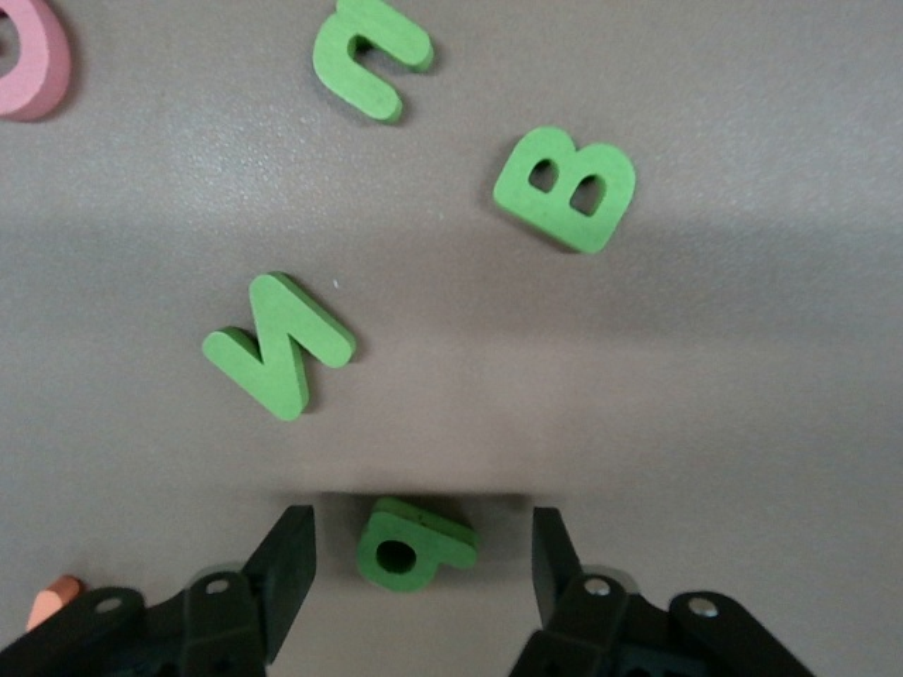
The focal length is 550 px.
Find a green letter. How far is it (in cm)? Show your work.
Position in the image: (409, 542)
Opposite edges: (401, 591), (432, 513)
Apparent size = √((432 - 401)² + (591 - 513)²) = 84 px
True size ≈ 2.5 cm
Depth = focal length · true size / apparent size = 550 · 2.5 / 84 = 16.4 cm
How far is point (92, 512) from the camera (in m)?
0.166
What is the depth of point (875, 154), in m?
0.136
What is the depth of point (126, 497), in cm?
16.4
